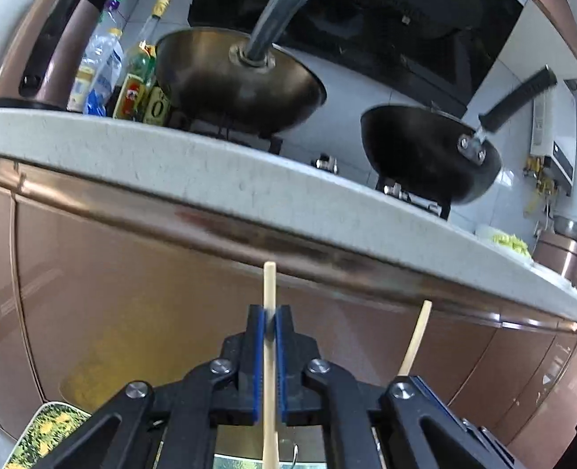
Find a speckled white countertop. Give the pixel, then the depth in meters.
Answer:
(203, 163), 0.173 meters

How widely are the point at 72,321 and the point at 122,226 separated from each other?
0.409ft

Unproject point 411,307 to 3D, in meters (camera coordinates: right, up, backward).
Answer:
(0.114, -0.066, -0.227)

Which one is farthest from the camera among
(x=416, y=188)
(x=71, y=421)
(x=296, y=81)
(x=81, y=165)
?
(x=416, y=188)

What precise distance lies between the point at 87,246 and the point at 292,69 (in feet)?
1.104

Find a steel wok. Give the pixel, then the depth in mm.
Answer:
(239, 80), 339 mm

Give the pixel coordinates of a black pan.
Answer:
(428, 150)

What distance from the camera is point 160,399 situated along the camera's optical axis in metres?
0.064

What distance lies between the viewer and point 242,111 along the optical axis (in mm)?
403

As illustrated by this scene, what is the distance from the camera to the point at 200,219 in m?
0.187

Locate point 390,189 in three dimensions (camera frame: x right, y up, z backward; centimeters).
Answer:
(21.2, 9.3, -53.3)

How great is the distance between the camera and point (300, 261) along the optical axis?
0.202 m

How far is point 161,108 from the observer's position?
588mm

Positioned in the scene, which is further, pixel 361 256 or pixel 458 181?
pixel 458 181

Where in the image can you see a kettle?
(51,45)

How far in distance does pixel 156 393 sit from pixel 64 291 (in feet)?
0.684

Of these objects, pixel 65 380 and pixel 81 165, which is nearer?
pixel 81 165

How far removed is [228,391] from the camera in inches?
2.83

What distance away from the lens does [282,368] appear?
82mm

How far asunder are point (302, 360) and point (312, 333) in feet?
0.462

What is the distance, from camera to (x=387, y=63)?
25.47 inches

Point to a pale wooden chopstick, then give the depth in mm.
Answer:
(269, 284), 131 mm
